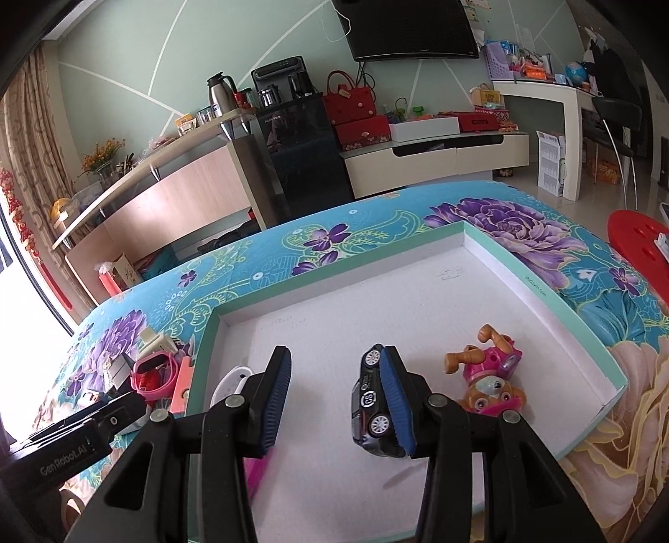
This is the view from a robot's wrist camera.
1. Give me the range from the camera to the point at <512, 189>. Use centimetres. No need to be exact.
About 35 cm.
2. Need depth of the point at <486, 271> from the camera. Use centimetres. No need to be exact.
About 22 cm.
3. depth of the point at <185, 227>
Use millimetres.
About 1391 mm.
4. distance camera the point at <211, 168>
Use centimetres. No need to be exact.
About 121 cm.
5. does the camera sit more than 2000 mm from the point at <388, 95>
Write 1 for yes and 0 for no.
0
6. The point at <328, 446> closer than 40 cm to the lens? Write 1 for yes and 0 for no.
1
